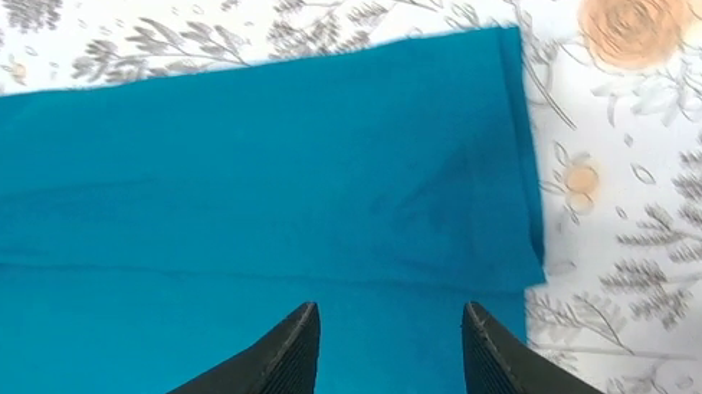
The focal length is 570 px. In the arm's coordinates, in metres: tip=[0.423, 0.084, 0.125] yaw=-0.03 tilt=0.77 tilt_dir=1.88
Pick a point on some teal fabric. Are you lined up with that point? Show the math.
Teal fabric: pixel (127, 230)
Where the gripper would land if lowered straight down: (468, 248)
Error right in the picture ~ -0.189 m
Error up in the picture ~ -0.001 m
Picture right, in the arm's axes = (cos(yaw), sin(yaw)) = (cos(-0.03), sin(-0.03)) = (1.000, -0.030)
Picture up, in the arm's axes = (-sin(yaw), cos(yaw)) = (0.030, 1.000)
Move = error right * picture right + error up * picture up = -0.189 * (1.000, -0.030) + (-0.001) * (0.030, 1.000) = (-0.189, 0.005) m
Goal = tip + move = (0.423, 0.084) + (-0.189, 0.005) = (0.234, 0.089) m
Length of the move = sqrt((-0.189)**2 + 0.005**2) = 0.189 m
Lined up (within 0.02 m)? 0.189 >= 0.02, so no
